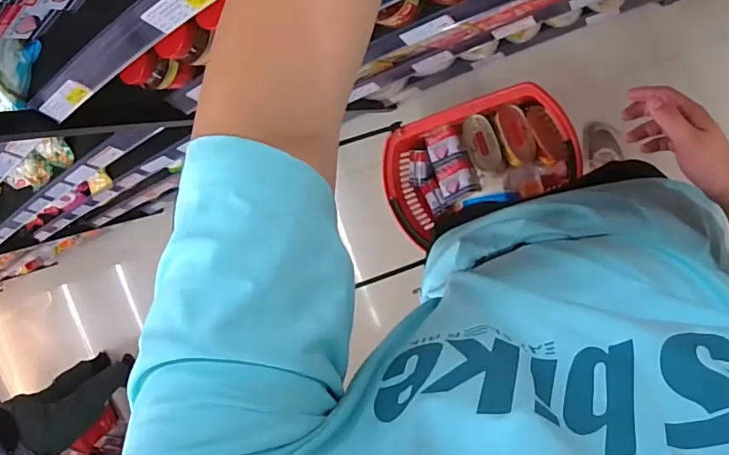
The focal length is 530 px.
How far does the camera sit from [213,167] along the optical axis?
26.7 centimetres

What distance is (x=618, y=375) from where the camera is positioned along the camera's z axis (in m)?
0.272

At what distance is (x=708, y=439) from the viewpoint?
209 mm

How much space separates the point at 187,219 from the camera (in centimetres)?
26.3

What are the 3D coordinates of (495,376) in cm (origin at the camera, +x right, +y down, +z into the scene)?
(6.6, 8.1, 26.8)

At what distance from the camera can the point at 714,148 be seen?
0.411m

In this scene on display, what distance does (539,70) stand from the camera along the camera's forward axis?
4.619 ft

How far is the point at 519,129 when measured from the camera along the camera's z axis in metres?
1.152

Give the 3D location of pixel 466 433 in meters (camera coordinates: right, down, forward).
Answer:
(0.043, 0.101, 0.237)

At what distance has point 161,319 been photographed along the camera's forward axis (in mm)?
250

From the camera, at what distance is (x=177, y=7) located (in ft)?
1.473

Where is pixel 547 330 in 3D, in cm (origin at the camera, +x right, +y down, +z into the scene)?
(11.5, 7.0, 32.2)
